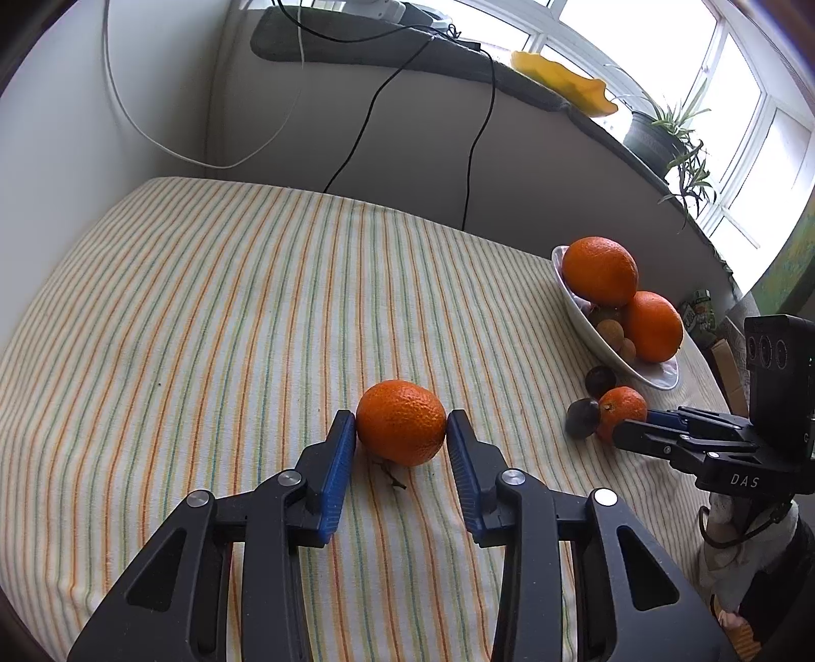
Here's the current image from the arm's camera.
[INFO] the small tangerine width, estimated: 3.4 centimetres
